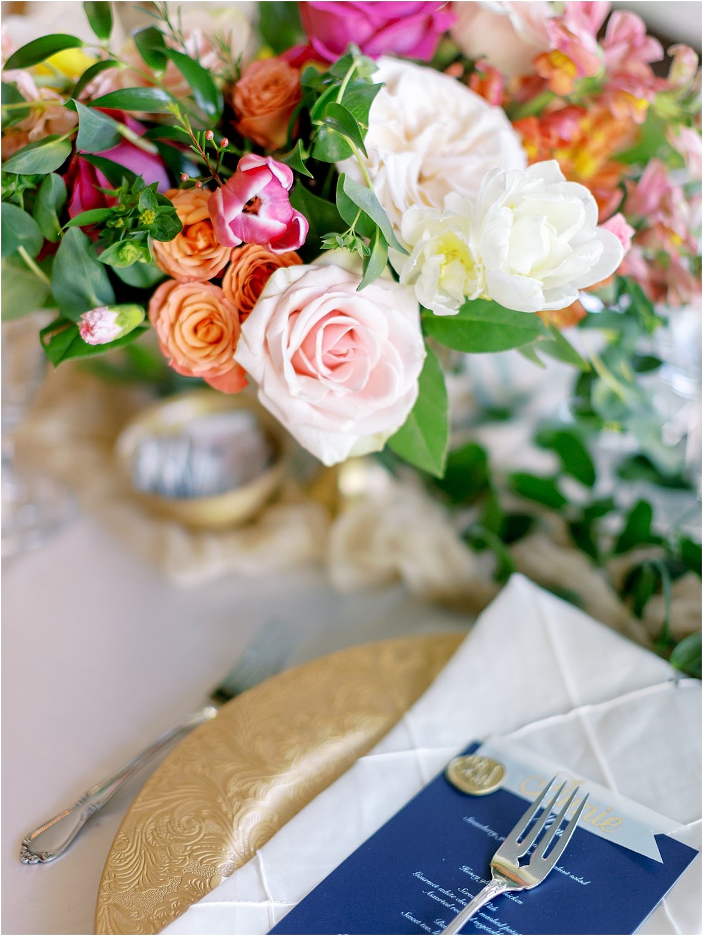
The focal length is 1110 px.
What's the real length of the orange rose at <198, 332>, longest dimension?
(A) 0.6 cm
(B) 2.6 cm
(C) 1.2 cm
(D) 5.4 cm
D

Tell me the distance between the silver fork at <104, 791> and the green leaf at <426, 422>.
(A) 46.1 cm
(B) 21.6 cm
B

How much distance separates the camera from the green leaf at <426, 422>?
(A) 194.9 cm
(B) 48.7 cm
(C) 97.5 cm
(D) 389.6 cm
B

